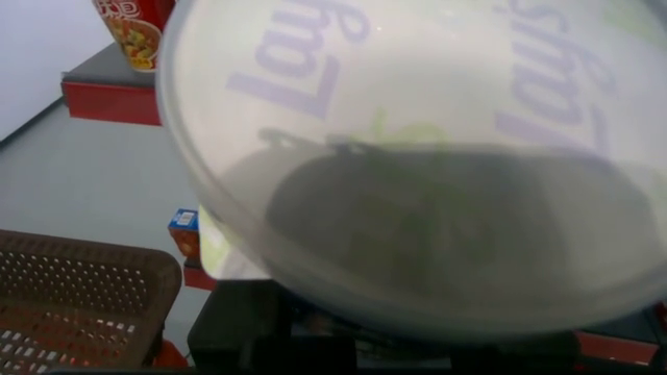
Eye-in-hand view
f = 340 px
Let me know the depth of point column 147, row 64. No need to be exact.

379 millimeters

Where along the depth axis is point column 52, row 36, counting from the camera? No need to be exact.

1517 millimeters

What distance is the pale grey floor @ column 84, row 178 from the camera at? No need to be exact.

1321 millimeters

